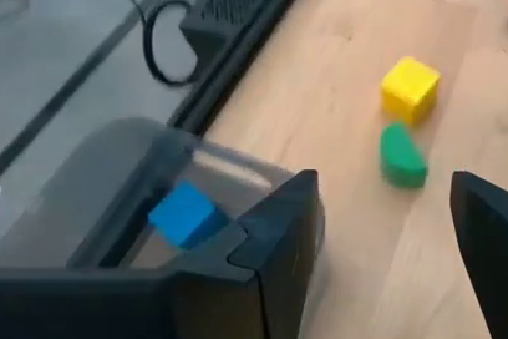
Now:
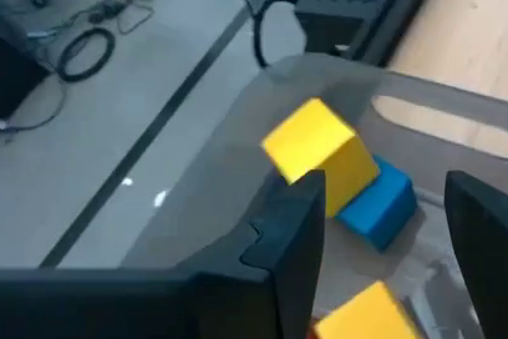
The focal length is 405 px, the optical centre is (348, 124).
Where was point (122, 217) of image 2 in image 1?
out of view
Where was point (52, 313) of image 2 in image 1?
on the gripper
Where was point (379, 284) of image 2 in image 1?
hidden
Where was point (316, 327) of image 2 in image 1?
hidden
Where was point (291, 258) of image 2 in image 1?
on the gripper
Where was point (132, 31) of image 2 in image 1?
[2, 23]
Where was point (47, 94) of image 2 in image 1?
out of view
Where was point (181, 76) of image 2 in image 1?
[63, 76]
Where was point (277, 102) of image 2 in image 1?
[109, 149]
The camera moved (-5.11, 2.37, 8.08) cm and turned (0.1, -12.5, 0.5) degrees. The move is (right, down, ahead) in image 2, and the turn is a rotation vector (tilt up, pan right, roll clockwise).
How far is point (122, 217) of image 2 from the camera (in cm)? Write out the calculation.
Match in image 1: out of view, so can't triangulate
Depth ≈ 130.7 cm
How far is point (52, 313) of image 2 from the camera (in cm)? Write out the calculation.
Match in image 1: it moves with the camera, so can't triangulate
Depth ≈ 3.5 cm
